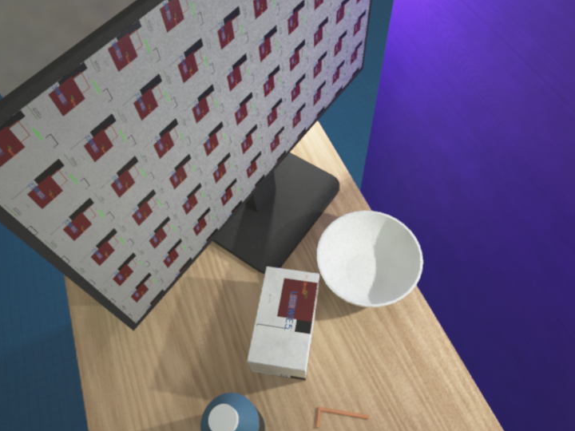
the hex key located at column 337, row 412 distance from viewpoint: 59.2 cm
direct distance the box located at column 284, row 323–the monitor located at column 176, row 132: 29.2 cm
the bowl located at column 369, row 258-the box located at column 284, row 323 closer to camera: the box
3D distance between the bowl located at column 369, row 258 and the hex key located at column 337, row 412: 23.2 cm
